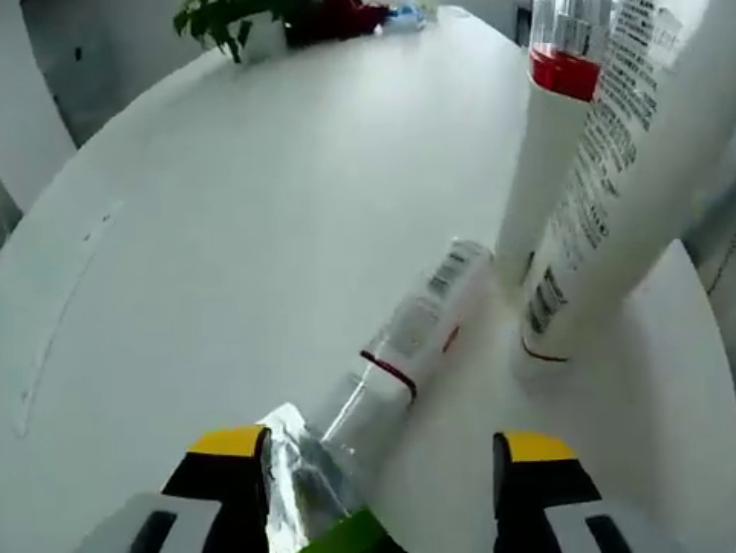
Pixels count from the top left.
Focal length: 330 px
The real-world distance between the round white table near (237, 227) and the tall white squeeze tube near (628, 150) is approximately 246 mm.
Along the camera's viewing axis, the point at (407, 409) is 141 mm out.
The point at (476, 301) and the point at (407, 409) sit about 72 mm from each other.
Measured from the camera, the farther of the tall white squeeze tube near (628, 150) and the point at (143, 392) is the point at (143, 392).
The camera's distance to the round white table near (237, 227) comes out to 238 mm.
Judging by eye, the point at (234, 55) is 593 mm from the camera.
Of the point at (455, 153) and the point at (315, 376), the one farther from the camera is the point at (455, 153).
